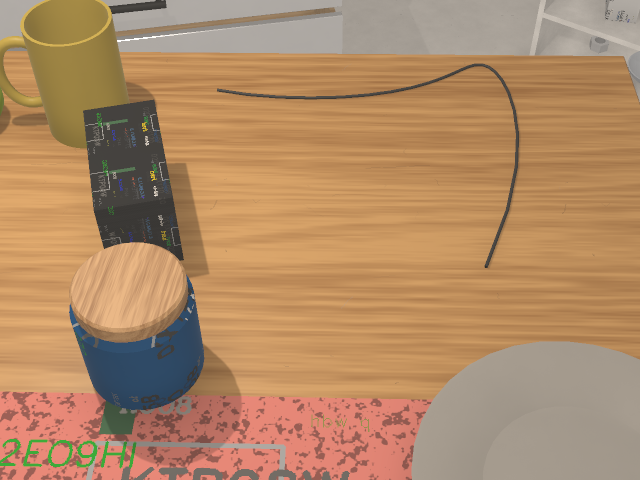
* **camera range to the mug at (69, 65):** 77.9 cm
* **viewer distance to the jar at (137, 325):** 58.8 cm
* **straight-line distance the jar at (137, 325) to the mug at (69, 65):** 29.7 cm
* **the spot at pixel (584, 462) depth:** 62.3 cm
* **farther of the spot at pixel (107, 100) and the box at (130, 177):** the spot at pixel (107, 100)
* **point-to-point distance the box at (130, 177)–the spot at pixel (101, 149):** 4.3 cm
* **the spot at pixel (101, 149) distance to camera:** 73.6 cm
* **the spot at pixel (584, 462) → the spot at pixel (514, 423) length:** 5.3 cm
